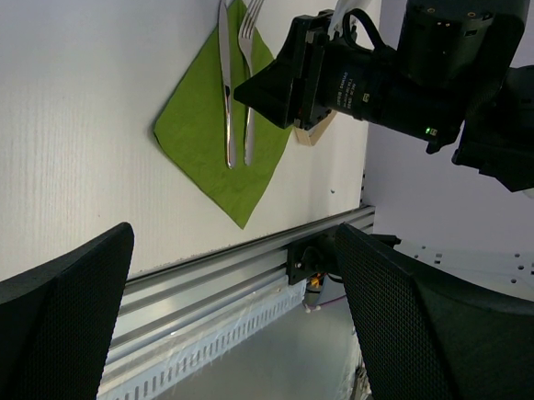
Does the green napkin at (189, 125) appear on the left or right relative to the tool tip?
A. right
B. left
B
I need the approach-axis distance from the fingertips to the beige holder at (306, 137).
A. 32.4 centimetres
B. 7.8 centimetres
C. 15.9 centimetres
A
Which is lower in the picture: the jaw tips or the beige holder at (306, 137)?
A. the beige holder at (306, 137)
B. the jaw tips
B
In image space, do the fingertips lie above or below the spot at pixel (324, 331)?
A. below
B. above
B
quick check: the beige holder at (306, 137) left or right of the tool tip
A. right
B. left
A
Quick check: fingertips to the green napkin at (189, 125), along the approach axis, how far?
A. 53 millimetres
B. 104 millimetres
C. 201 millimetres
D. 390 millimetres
C
